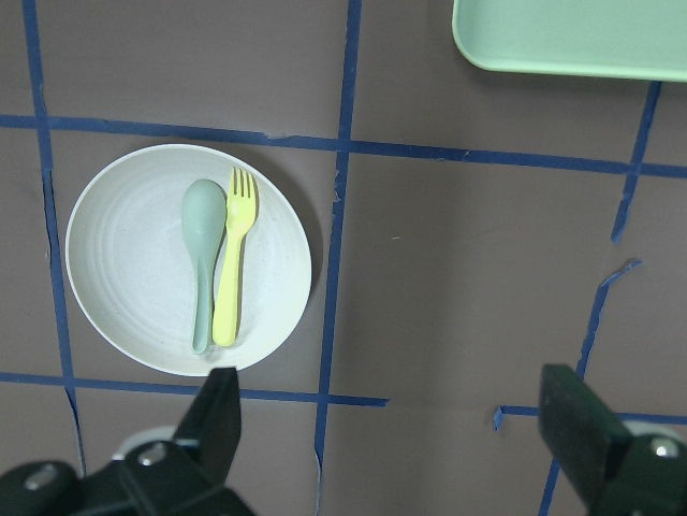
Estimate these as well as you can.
In this image, the depth of the plate @ 130,271 is roughly 432 mm.
The plate @ 130,271 has a width of 200 mm.
